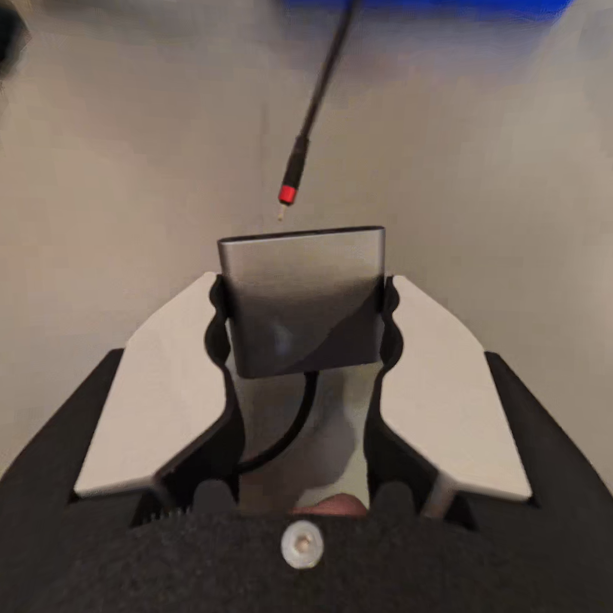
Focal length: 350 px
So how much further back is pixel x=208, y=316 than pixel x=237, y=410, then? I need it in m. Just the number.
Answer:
0.023
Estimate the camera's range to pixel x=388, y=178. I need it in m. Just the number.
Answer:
0.228
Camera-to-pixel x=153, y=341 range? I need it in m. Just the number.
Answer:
0.093
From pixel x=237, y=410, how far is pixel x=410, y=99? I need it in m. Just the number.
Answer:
0.271
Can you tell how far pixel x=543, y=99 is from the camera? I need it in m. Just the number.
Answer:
0.281
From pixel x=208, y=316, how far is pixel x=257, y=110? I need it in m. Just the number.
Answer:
0.190
